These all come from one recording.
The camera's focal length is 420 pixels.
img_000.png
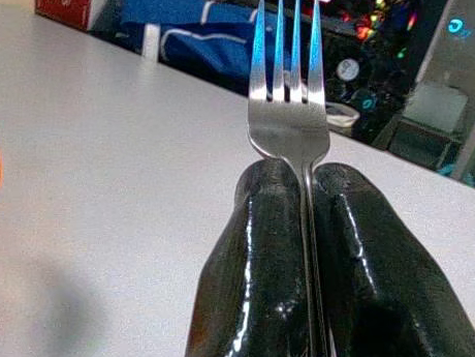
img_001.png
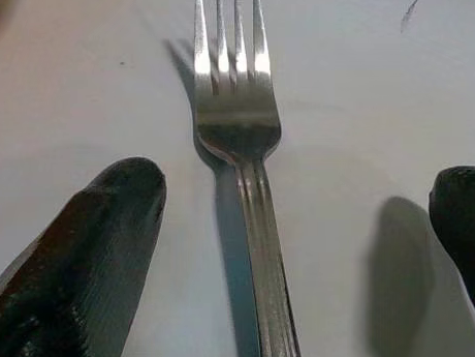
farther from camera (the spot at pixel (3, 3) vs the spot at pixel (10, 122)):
The spot at pixel (3, 3).
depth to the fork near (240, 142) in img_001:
10.9 centimetres.
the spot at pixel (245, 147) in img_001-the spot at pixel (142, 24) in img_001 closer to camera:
The spot at pixel (245, 147) in img_001.
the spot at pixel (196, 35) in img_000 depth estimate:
69.3 centimetres.
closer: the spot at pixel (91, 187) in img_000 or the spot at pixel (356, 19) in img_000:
The spot at pixel (91, 187) in img_000.
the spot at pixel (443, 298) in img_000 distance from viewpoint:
6.1 centimetres.
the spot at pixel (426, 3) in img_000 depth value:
90.8 centimetres.
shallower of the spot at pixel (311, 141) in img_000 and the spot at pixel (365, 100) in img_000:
The spot at pixel (311, 141) in img_000.
